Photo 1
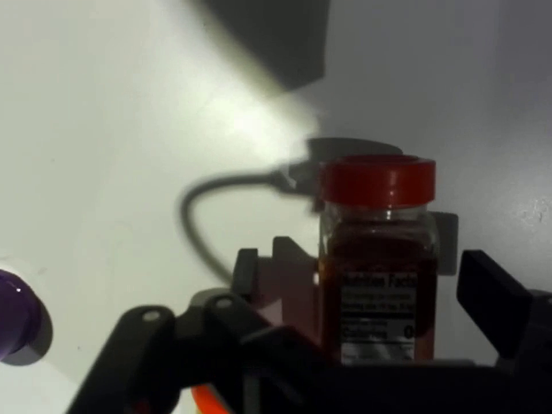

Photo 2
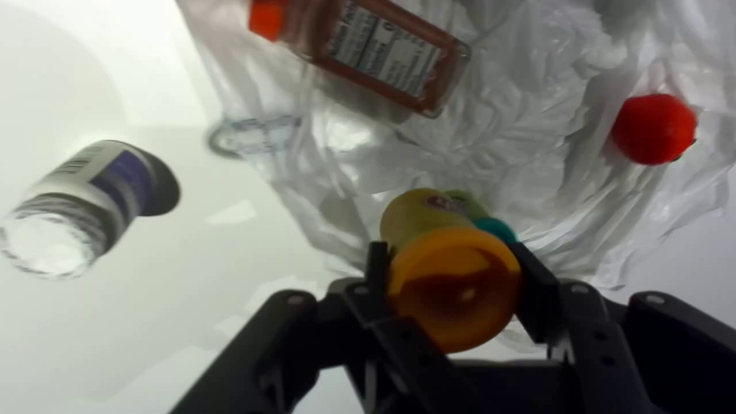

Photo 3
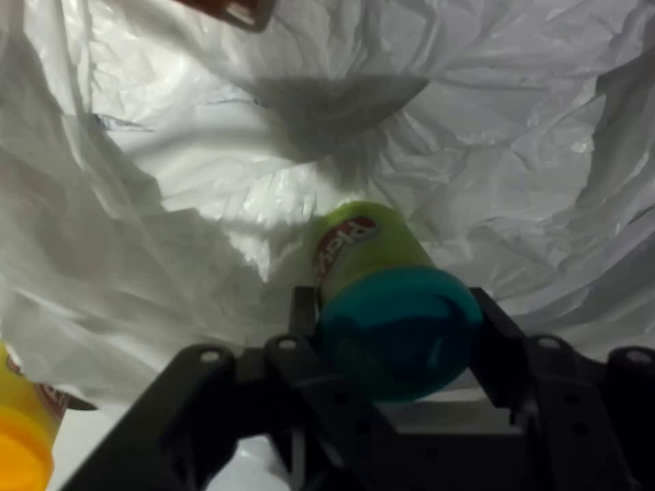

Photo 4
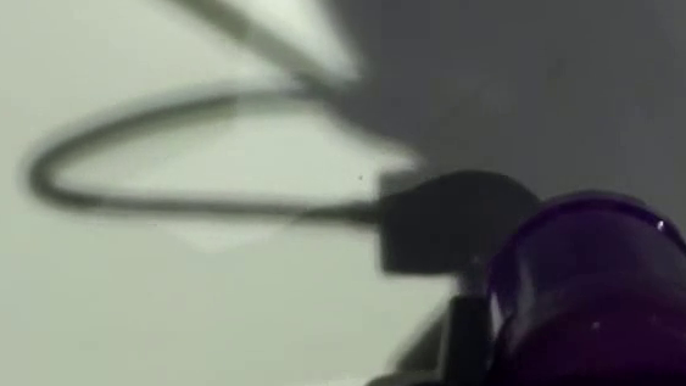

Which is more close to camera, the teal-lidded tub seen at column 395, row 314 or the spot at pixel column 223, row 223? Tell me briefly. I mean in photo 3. The teal-lidded tub seen at column 395, row 314.
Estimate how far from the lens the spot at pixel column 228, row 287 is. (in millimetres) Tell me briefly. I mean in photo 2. 321 millimetres or so.
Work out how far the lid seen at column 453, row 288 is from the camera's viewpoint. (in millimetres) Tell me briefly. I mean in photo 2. That's 146 millimetres.
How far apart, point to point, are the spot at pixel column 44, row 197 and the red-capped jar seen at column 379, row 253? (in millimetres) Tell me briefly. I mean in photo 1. Close to 163 millimetres.
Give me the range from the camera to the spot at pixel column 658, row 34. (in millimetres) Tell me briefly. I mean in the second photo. Depth: 242 millimetres.
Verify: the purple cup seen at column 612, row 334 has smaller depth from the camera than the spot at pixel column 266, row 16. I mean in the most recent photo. yes
